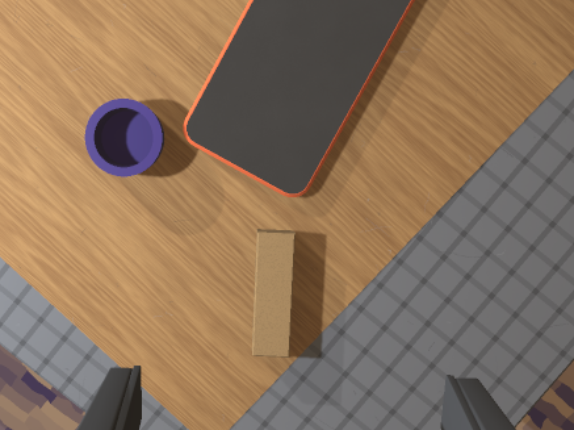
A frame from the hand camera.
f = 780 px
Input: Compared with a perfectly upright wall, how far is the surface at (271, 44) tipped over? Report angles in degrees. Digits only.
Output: 90
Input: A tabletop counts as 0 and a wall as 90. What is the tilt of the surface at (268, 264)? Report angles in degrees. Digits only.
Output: 0
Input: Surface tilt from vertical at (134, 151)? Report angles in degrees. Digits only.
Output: 90
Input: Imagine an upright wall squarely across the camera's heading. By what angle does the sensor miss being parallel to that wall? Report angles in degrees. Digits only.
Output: 84
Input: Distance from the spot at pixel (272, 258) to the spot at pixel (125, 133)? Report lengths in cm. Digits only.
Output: 11
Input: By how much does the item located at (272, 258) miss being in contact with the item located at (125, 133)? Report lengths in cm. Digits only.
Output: 7
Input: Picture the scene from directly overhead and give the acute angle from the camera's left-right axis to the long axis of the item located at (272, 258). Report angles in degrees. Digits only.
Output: 87
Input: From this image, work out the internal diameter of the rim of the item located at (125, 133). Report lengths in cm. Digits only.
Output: 3
